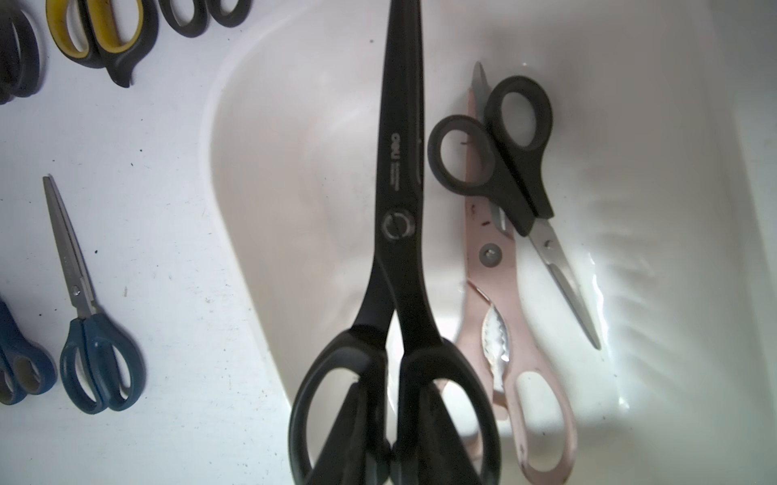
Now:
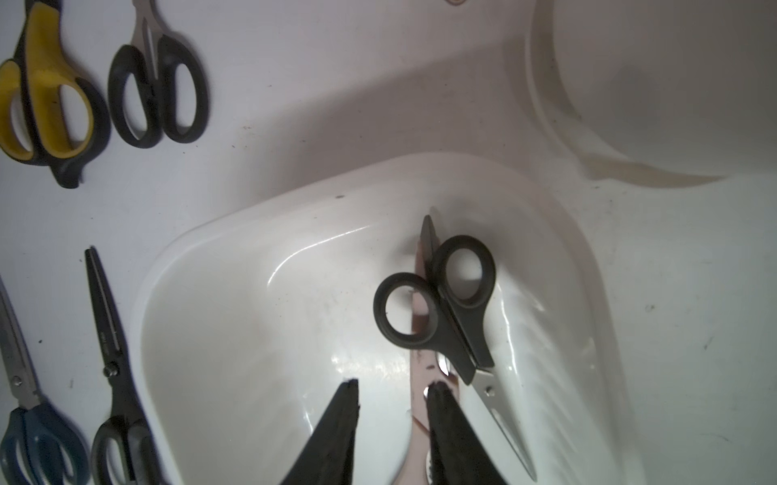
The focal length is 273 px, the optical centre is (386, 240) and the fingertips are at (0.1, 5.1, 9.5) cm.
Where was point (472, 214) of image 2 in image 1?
[525, 53]
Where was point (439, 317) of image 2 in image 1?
[495, 160]
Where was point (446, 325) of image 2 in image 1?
[503, 167]
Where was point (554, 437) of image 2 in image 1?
[626, 293]
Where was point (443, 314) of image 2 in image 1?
[499, 157]
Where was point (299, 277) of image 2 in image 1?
[344, 154]
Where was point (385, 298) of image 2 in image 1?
[440, 140]
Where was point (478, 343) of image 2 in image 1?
[536, 190]
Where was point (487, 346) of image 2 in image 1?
[546, 194]
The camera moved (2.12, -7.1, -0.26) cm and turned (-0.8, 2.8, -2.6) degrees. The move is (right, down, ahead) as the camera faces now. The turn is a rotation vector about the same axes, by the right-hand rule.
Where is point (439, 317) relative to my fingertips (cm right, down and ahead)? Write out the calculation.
Match in image 1: (495, 160)
Lens distortion: small
Corrected for the turn = (495, 160) rotated by (0.8, -2.8, 2.6) degrees = (484, 162)
Parallax in y = 162 - 317 = -155 px
Pixels from centre = 162 - 240 = -78 px
Depth = (focal length × move down - pixels from centre × move ahead) / parallax = (273 × (-7.1) - (-78) × (-0.26)) / (-155) = (-1938.3 - 20.28) / (-155) = -1958.58 / (-155) = 12.6 cm
Right of the camera ≈ 2.4 cm
Down from the camera ≈ 3.3 cm
From the fingertips = (right, down, depth) - fingertips = (2.4, 3.3, 12.6) - (0.1, 5.1, 9.5) = (2.3, -1.8, 3.1) cm
Is that point where the fingertips would close? no
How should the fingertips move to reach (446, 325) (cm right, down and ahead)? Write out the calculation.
Match in image 1: (503, 167)
Lens distortion: small
Corrected for the turn = (503, 167) rotated by (0.8, -2.8, 2.6) degrees = (491, 169)
Parallax in y = 169 - 325 = -156 px
Pixels from centre = 169 - 240 = -71 px
Depth = (focal length × move down - pixels from centre × move ahead) / parallax = (273 × (-7.1) - (-71) × (-0.26)) / (-156) = (-1938.3 - 18.46) / (-156) = -1956.76 / (-156) = 12.5 cm
Right of the camera ≈ 2.8 cm
Down from the camera ≈ 3.6 cm
From the fingertips = (right, down, depth) - fingertips = (2.8, 3.6, 12.5) - (0.1, 5.1, 9.5) = (2.7, -1.5, 3.0) cm
Is that point where the fingertips would close? no
